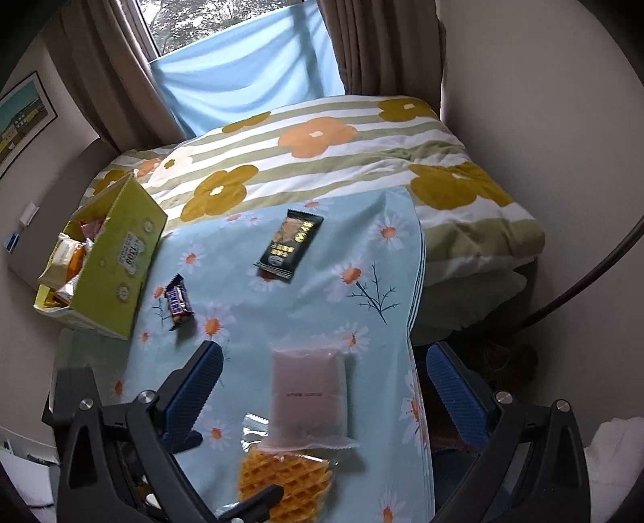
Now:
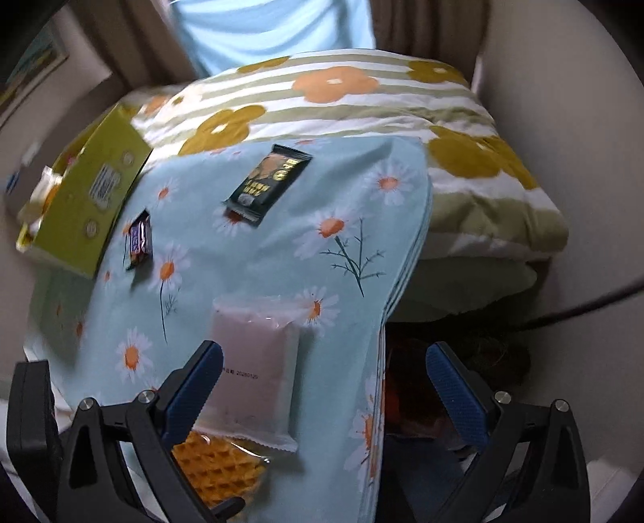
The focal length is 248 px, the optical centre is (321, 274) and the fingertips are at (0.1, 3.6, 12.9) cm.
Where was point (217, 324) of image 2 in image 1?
[278, 363]
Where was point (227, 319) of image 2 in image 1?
[287, 357]
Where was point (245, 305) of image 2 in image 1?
[297, 345]
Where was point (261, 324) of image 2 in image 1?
[316, 355]
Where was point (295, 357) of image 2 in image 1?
[344, 376]
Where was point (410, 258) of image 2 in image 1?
[417, 288]
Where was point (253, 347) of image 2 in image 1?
[314, 373]
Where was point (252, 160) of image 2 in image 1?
[271, 225]
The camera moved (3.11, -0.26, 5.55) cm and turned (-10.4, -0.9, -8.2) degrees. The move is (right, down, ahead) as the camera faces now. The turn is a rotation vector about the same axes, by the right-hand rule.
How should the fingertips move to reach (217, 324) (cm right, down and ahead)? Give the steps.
Same point in image 1: (278, 363)
Lens distortion: too large to triangulate
Depth ≈ 16.1 cm
Right of the camera ≈ -7.4 cm
Down from the camera ≈ 3.5 cm
From the fingertips = (right, down, depth) − fingertips = (-7.4, 3.5, 16.1) − (0.1, 3.6, 12.9) = (-7.5, -0.1, 3.2) cm
Between the fingers? no
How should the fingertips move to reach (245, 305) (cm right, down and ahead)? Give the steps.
Same point in image 1: (297, 345)
Lens distortion: small
With the camera's turn undone = (297, 345) rotated by (10.4, 0.9, 8.2) degrees = (295, 295)
Disparity in x = 295 − 245 = 50 px
Pixels from centre = 295 − 321 = -26 px
Depth = (focal length × move right − pixels from centre × move ahead) / disparity = (248 × 3.11 − (-26) × 5.55) / 50 = (771.28 − (-144.3)) / 50 = 915.58 / 50 = 18.3 cm
Right of the camera ≈ -5.8 cm
Down from the camera ≈ 2.4 cm
From the fingertips = (right, down, depth) − fingertips = (-5.8, 2.4, 18.3) − (0.1, 3.6, 12.9) = (-5.9, -1.2, 5.4) cm
Between the fingers? no
